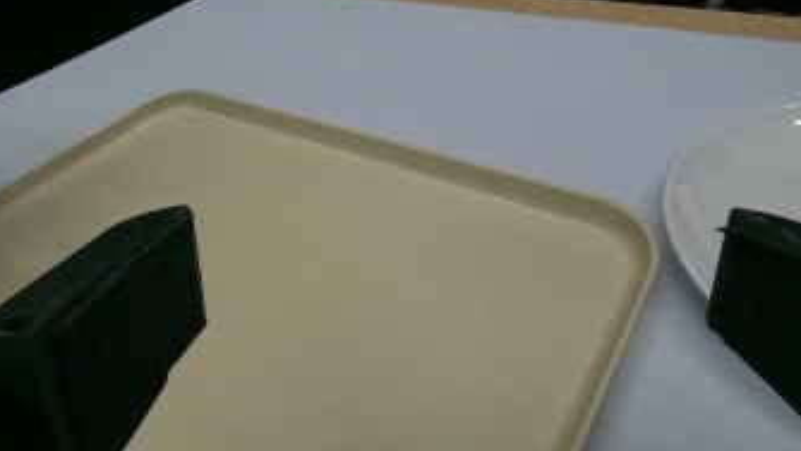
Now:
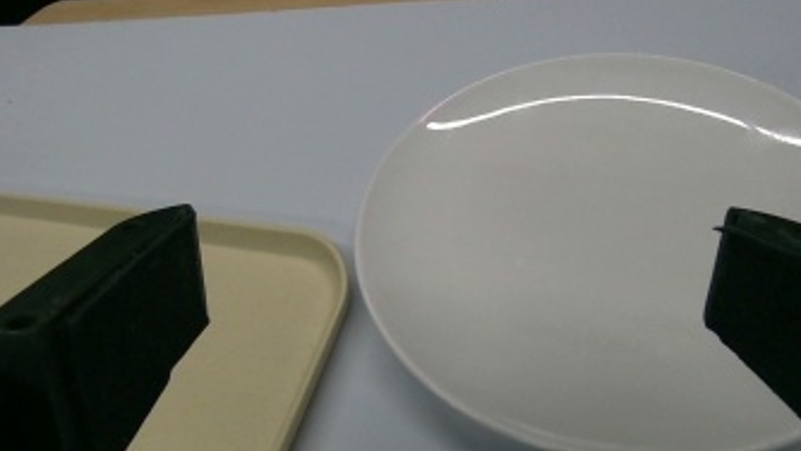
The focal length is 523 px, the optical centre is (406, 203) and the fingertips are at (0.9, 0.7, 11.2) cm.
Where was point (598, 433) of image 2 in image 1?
out of view
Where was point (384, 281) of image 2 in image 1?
[705, 263]
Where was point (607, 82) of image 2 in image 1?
out of view
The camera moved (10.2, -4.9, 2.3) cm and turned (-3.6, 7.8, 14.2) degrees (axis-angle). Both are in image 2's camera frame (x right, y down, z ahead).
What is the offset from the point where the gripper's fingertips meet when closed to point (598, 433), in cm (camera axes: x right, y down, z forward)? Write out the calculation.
Match in image 1: out of view, so can't triangulate
Depth by eye ≈ 15.6 cm
Right of the camera = (x - centre x) · depth / focal length = (598 - 406) · 15.6 / 523 = 5.7 cm
Down from the camera = (y - centre y) · depth / focal length = (433 - 203) · 15.6 / 523 = 6.9 cm
From the fingertips = (right, down, depth) - fingertips = (5.7, 6.9, 15.6) - (0.9, 0.7, 11.2) = (4.8, 6.2, 4.4) cm
Between the fingers? no
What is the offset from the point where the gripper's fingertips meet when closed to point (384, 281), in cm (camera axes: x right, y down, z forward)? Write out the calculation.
Match in image 1: (705, 263)
Lens distortion: small
Without the rotation = (705, 263) rotated by (3.6, -7.8, -14.2) degrees = (618, 166)
Shift in x = 618 - 384 = 234 px
Pixels from centre = 618 - 406 = 212 px
Depth = (focal length · move right - pixels from centre · move ahead) / shift = (523 · 10.2 - 212 · 2.3) / 234 = (5334.6 - 487.6) / 234 = 4847 / 234 = 20.7 cm
Right of the camera = (x - centre x) · depth / focal length = (384 - 406) · 20.7 / 523 = -0.9 cm
Down from the camera = (y - centre y) · depth / focal length = (281 - 203) · 20.7 / 523 = 3.1 cm
From the fingertips = (right, down, depth) - fingertips = (-0.9, 3.1, 20.7) - (0.9, 0.7, 11.2) = (-1.8, 2.4, 9.5) cm
Between the fingers? no
